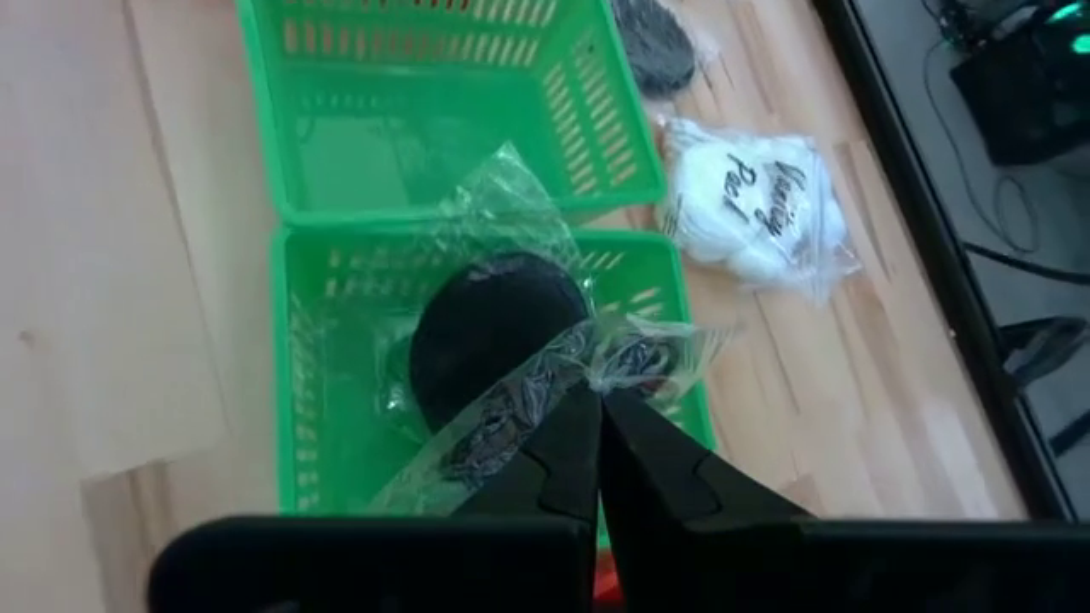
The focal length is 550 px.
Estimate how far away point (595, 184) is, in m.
0.263
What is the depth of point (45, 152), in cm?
19.5
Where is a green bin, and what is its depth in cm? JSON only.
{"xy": [402, 84], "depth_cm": 25.9}
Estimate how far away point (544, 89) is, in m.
0.285
